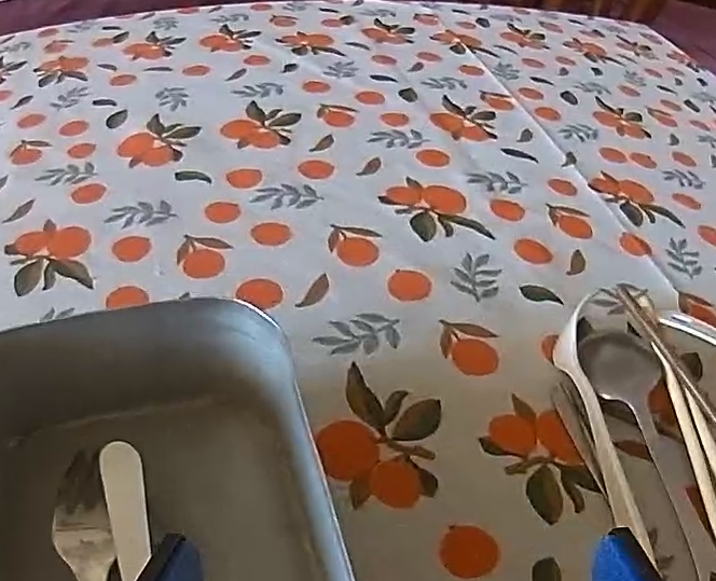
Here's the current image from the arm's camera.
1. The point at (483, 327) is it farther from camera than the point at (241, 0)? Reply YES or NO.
NO.
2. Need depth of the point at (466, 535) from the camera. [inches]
Close to 8.7 inches.
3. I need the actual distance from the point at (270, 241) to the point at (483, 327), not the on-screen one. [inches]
Roughly 4.5 inches in a straight line.
